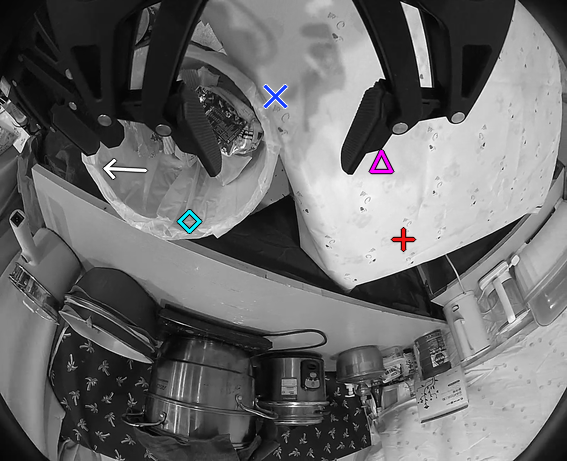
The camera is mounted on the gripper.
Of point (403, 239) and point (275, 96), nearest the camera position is point (275, 96).
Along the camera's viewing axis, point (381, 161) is 23.4 cm out.
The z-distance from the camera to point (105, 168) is 22.0 cm.
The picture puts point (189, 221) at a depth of 30.0 cm.
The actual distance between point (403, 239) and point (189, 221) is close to 34.2 cm.
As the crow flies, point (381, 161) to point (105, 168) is 36.5 cm.
